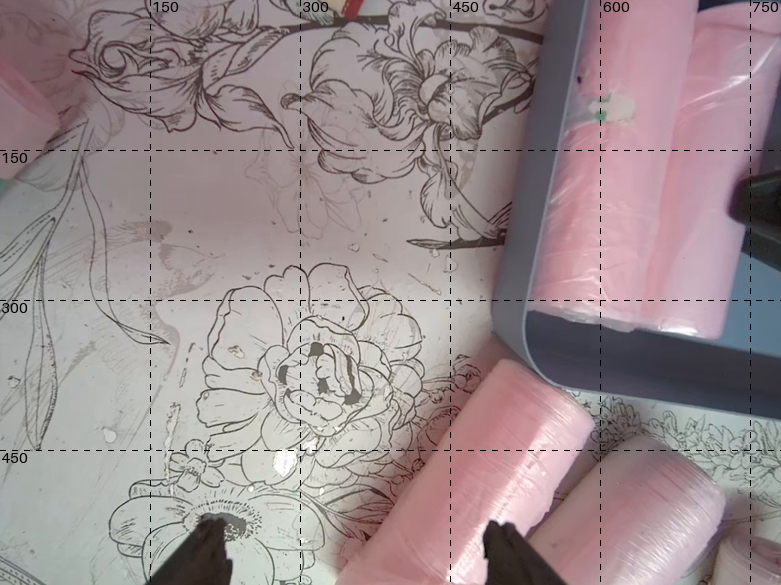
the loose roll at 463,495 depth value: 7 inches
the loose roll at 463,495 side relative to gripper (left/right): right
